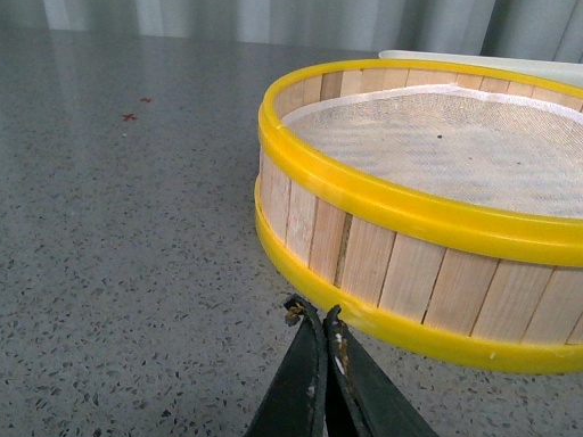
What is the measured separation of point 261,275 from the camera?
0.21 m

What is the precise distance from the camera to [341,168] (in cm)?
16.8

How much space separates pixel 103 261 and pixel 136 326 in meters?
0.05

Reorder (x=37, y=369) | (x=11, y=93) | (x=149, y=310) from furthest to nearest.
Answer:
(x=11, y=93), (x=149, y=310), (x=37, y=369)

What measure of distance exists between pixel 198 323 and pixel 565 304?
0.449 feet

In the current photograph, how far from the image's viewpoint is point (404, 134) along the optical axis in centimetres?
30.7

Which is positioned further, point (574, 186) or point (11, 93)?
point (11, 93)

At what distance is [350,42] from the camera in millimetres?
694

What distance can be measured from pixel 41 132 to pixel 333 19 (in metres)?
0.49

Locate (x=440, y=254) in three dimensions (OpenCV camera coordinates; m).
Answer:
(0.051, 0.012, 0.158)

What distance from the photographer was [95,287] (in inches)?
7.80

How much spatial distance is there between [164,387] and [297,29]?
2.112ft

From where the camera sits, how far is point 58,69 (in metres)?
0.50

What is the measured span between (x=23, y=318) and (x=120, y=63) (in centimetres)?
44.7

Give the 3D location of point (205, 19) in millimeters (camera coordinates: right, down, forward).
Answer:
(-129, -297, 686)

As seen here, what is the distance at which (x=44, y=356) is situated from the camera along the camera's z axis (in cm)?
16.3

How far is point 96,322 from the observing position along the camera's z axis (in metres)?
0.18

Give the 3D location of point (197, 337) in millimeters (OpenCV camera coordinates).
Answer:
(-37, 48, 178)

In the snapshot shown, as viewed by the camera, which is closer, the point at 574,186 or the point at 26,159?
the point at 574,186

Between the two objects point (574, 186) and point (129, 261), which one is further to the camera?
point (574, 186)

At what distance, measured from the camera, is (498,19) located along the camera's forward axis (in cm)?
68.5

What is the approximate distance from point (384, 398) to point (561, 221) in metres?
0.10

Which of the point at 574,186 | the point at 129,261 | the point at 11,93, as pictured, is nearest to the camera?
the point at 129,261
